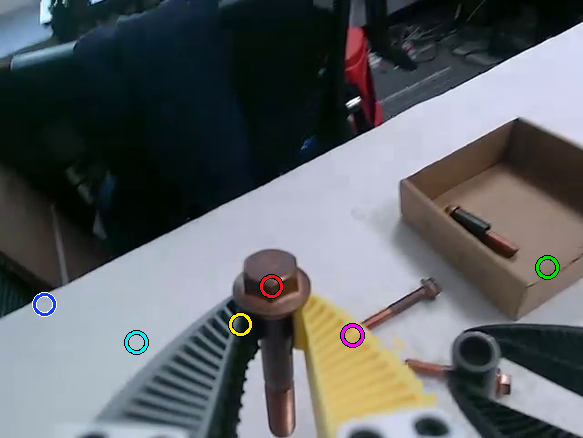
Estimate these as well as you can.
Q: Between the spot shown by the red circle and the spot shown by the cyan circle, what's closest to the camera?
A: spot shown by the red circle
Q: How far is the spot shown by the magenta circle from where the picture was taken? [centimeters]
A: 10.0
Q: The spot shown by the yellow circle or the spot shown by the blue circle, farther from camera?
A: spot shown by the blue circle
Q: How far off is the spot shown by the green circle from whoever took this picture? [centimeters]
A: 35.8
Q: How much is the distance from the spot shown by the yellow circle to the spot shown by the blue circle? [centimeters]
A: 45.2
